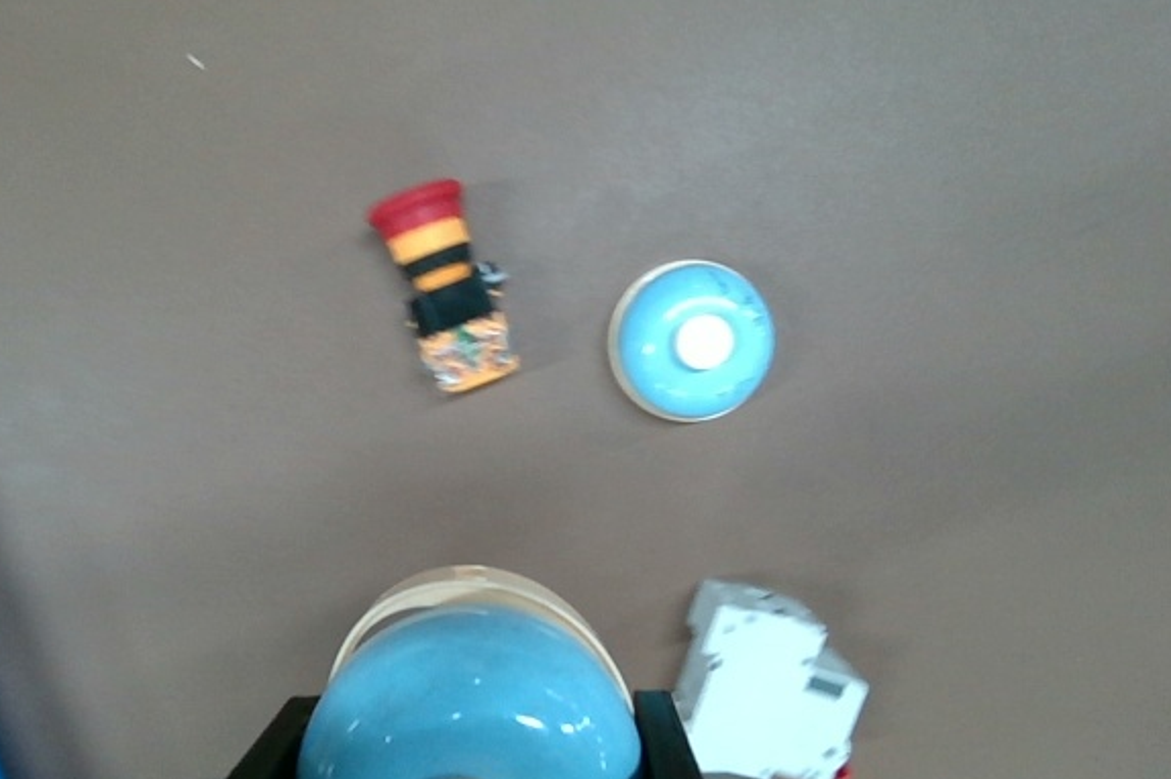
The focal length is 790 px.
To place the blue bell at the white breaker, the robot would have to move it horizontally to the right in the image.
Pushing the white breaker to the blue bell moves it, in depth from the camera, closer
